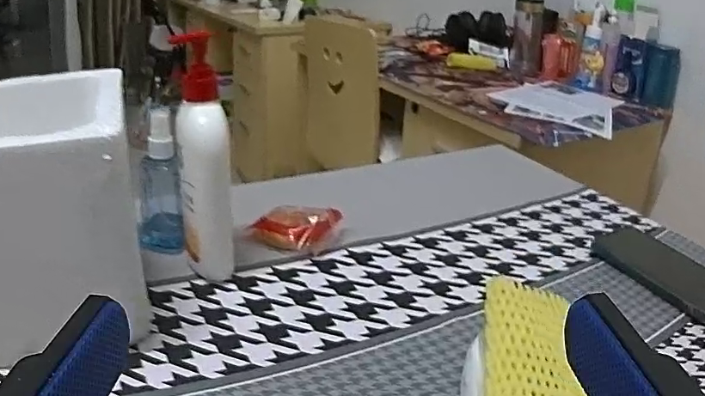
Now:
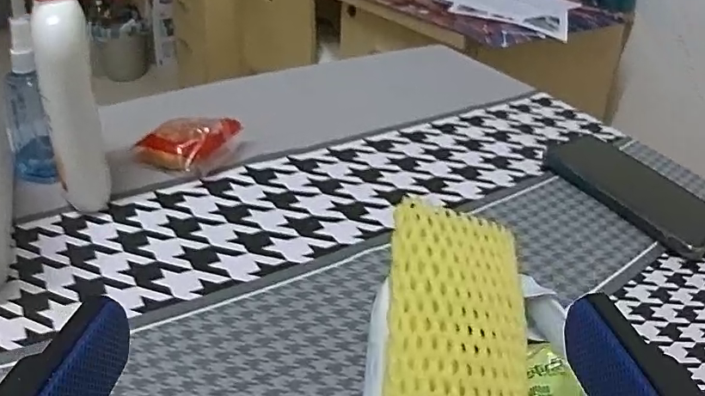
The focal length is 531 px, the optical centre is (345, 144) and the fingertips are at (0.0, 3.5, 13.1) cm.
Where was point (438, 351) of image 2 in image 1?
[521, 383]
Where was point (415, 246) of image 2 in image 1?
[503, 311]
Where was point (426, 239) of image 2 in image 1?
[509, 306]
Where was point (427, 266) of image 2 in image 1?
[511, 325]
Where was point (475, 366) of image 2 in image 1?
[547, 395]
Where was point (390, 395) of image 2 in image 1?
out of view
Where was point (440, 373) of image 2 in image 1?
out of view
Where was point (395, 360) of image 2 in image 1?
[491, 389]
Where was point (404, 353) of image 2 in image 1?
[497, 384]
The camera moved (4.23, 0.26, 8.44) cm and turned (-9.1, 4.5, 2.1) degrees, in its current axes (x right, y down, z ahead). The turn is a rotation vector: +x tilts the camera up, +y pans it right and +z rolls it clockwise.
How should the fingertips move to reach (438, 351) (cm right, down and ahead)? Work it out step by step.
In image 1: (521, 383)
Lens distortion: too large to triangulate
Depth ~ 19.6 cm
Right of the camera ~ 3.7 cm
Down from the camera ~ 8.2 cm
Offset = (right, down, depth) - fingertips = (3.7, 8.2, 19.6) - (0.0, 3.5, 13.1) = (3.7, 4.7, 6.5) cm
Between the fingers? no
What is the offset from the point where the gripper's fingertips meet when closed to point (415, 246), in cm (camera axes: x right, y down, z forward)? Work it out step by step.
In image 1: (503, 311)
Lens distortion: too large to triangulate
Depth ~ 23.3 cm
Right of the camera = (x - centre x) * depth / focal length = (415 - 345) * 23.3 / 531 = 3.1 cm
Down from the camera = (y - centre y) * depth / focal length = (246 - 144) * 23.3 / 531 = 4.5 cm
Offset = (right, down, depth) - fingertips = (3.1, 4.5, 23.3) - (0.0, 3.5, 13.1) = (3.1, 1.0, 10.2) cm
Between the fingers? no
